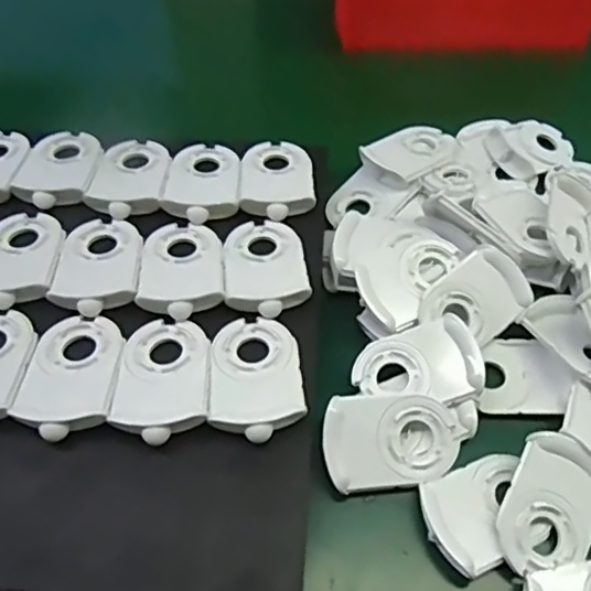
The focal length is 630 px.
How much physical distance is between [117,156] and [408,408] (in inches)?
12.35

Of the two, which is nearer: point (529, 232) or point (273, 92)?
point (529, 232)

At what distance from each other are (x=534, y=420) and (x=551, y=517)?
65 millimetres

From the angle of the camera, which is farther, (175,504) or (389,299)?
(389,299)

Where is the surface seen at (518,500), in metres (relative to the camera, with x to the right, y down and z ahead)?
(0.131, 0.120, 0.367)

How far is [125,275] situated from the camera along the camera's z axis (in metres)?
0.444

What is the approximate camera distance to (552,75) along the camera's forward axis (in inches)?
57.95

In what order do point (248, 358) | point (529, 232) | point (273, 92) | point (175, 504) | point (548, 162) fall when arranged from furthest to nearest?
point (273, 92) > point (548, 162) > point (529, 232) > point (248, 358) > point (175, 504)

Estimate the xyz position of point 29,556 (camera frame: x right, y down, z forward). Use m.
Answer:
(-0.144, 0.142, 0.350)

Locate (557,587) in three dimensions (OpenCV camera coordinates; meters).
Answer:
(0.147, 0.164, 0.350)

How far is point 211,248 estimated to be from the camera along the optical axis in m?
0.465

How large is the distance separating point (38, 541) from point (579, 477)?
0.314m

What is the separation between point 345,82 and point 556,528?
1.256 metres

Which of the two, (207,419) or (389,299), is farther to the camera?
(389,299)

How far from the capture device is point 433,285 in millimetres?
447

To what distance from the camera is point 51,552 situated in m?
0.351

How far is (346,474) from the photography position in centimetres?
38.5

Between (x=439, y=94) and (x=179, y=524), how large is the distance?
4.496ft

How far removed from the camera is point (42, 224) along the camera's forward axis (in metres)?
0.479

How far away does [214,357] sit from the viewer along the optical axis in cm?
40.7

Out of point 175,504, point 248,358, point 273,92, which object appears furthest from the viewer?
point 273,92

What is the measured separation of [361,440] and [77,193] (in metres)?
0.282

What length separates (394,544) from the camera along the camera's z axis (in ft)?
1.246
